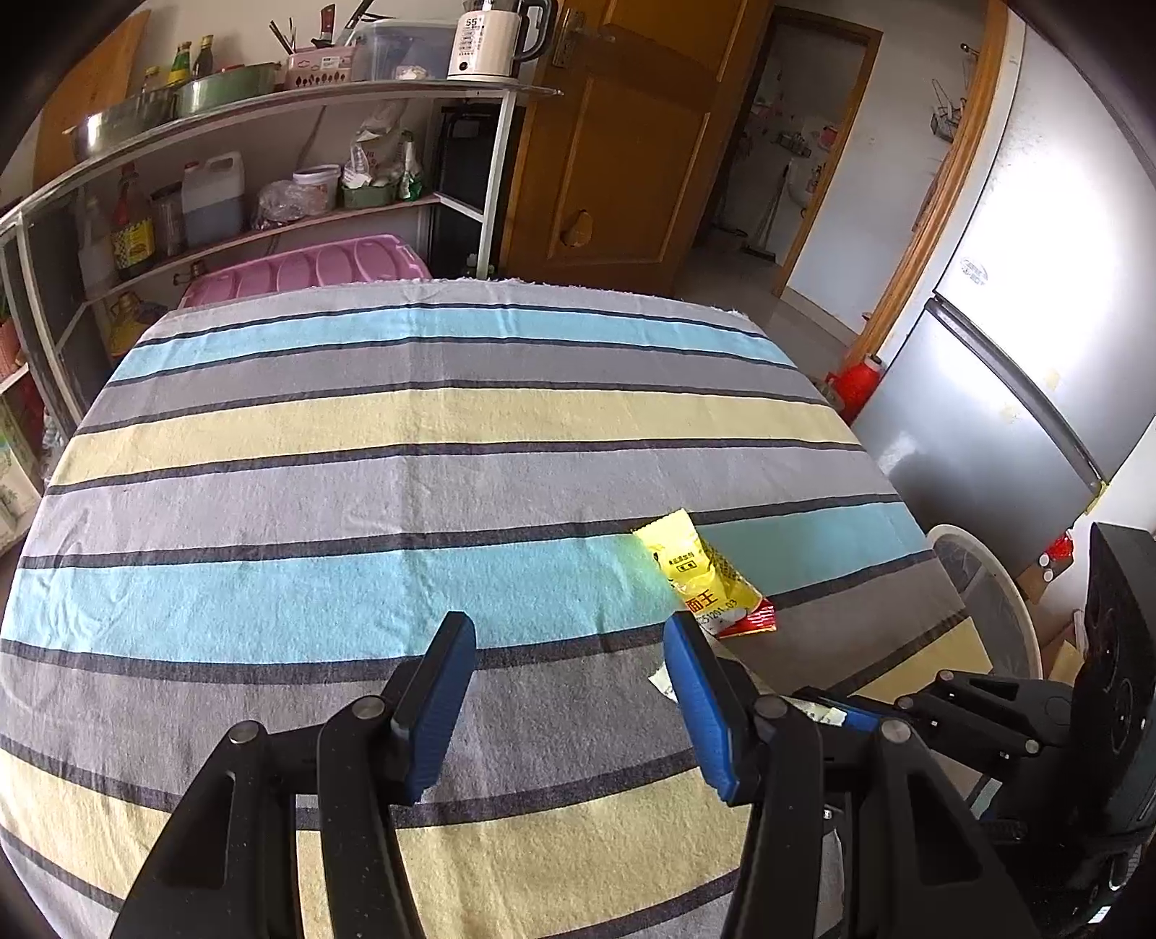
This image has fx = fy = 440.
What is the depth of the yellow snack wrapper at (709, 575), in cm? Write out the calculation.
True size ≈ 2.2 cm
Endpoints: (683, 600), (726, 560)
Size in pixels = √((726 - 683)² + (600 - 560)²) = 59 px
Depth = focal length × true size / size in pixels = 440 × 2.2 / 59 = 16.4 cm
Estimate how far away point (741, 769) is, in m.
0.064
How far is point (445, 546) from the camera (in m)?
0.172
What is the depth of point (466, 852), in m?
0.102
